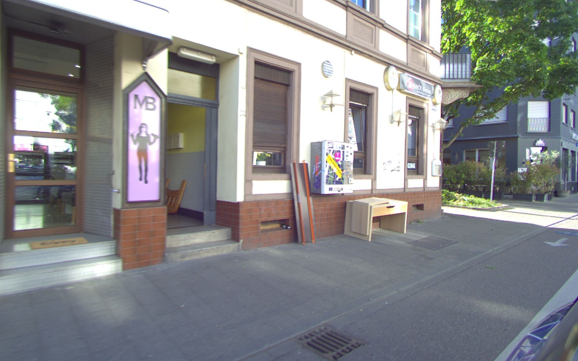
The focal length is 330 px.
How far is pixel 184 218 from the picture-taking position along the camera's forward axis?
265 inches

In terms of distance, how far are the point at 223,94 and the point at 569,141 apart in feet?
91.6

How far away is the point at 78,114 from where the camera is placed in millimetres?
4890

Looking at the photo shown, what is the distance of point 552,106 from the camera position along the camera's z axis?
77.2 ft

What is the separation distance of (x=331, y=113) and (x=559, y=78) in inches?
515

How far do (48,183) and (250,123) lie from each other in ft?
10.6

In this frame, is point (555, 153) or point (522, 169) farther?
point (522, 169)

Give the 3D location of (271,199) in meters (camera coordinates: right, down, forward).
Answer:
(-0.33, 0.33, 6.00)

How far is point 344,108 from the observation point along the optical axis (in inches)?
296

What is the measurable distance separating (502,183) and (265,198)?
66.6 feet

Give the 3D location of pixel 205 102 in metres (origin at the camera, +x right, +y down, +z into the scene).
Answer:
(-1.51, -1.35, 5.87)

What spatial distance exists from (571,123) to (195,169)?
29299mm

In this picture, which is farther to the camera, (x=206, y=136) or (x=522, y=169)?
(x=522, y=169)

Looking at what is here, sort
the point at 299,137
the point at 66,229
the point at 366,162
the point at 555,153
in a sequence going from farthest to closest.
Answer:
1. the point at 555,153
2. the point at 366,162
3. the point at 299,137
4. the point at 66,229

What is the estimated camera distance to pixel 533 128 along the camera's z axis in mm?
23656

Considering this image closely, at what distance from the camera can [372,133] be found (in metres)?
8.34

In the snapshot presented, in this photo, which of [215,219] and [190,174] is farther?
[190,174]

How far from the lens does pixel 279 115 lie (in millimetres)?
6394

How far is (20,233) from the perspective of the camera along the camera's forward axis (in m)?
4.47

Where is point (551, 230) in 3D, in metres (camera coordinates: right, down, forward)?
(6.87, 1.25, 9.07)

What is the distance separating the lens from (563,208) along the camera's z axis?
15.6 meters

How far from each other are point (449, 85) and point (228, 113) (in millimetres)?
8295

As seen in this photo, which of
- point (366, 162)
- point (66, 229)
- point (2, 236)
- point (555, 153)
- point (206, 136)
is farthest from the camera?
point (555, 153)
